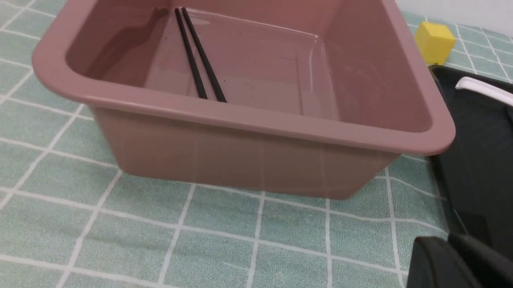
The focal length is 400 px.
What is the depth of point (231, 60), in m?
0.39
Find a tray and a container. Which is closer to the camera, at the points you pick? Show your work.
Tray: pixel (483, 178), depth ≈ 34.5 cm
Container: pixel (267, 123), depth ≈ 19.8 cm
Compare the depths: 19.8 < 34.5
Answer: container
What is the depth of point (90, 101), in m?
0.18
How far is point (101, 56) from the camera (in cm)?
24.2
